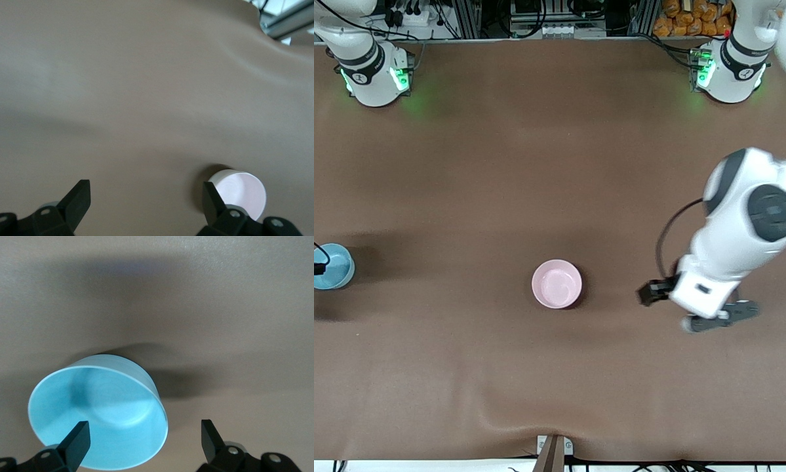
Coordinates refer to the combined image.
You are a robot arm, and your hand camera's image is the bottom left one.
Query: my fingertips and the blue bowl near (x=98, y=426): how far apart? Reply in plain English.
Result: Measured from the fingertips, the blue bowl near (x=98, y=426) is 7.9 centimeters away.
